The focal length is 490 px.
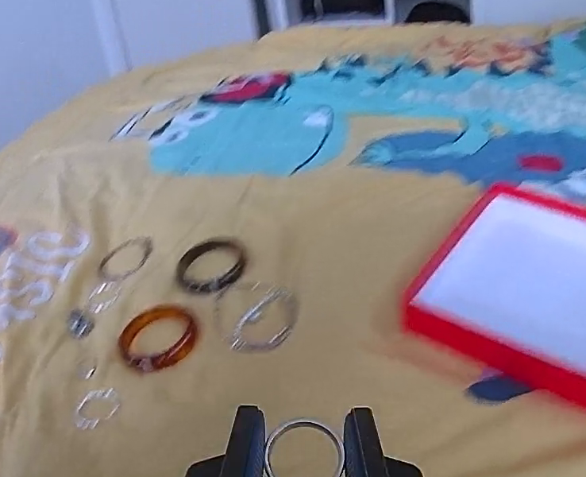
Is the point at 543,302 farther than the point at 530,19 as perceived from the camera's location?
No

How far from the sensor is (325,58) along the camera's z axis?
105.5cm

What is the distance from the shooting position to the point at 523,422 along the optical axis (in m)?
0.294

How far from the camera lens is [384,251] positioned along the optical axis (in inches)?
18.64

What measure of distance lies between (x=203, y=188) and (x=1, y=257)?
297 millimetres

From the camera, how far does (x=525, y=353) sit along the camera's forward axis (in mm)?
307

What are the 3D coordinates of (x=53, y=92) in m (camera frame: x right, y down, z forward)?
(-1.142, -0.727, 2.088)

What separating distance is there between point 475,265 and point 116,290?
1.211 feet

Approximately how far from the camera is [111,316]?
465mm

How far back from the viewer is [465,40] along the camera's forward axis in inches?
43.61

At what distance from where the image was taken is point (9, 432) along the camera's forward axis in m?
0.346

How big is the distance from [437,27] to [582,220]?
3.205ft

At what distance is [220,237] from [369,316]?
0.678 feet

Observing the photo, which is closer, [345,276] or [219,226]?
[345,276]

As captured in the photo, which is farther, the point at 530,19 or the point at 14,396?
the point at 530,19

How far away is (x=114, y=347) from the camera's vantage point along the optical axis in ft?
1.399

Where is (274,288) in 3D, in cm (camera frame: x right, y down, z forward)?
(-1.7, 4.7, 45.8)

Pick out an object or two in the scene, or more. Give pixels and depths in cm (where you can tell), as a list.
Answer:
- thin silver ring (304,457)
- amber bangle (158,339)
- dark bangle (211,266)
- red box (538,303): 38.7 cm
